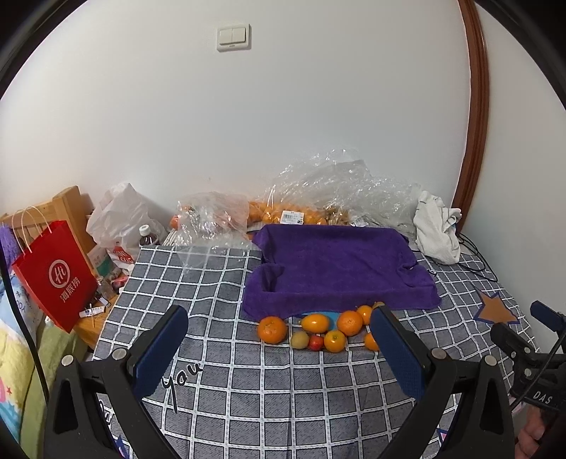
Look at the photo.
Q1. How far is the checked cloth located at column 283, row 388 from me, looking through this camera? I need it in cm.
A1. 23

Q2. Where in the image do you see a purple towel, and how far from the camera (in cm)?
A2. column 336, row 268, 43 cm

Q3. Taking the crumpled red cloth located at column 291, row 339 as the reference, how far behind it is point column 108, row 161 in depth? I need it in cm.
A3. not in the image

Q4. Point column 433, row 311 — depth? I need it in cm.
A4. 33

